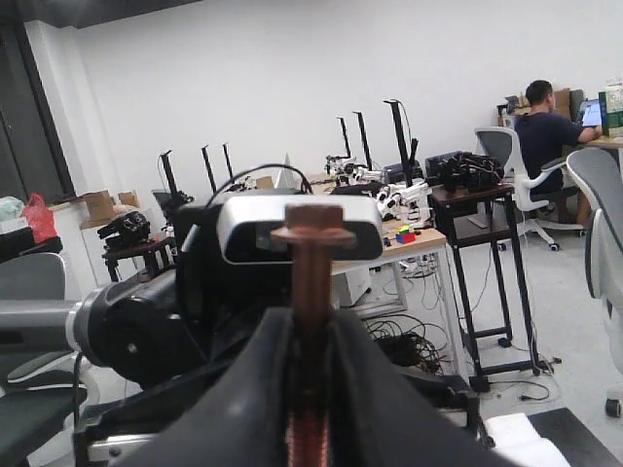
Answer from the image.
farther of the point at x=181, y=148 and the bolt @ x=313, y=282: point at x=181, y=148
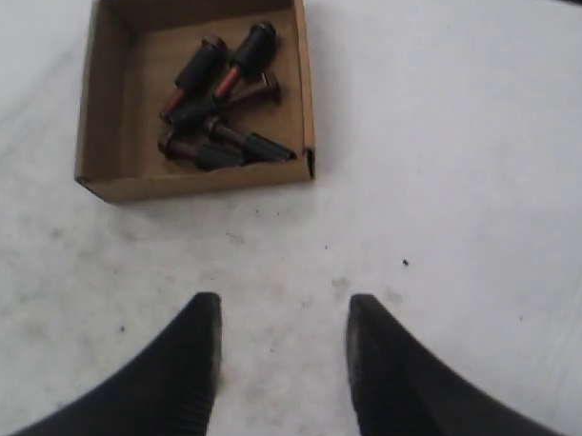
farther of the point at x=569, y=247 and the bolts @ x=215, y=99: bolts @ x=215, y=99
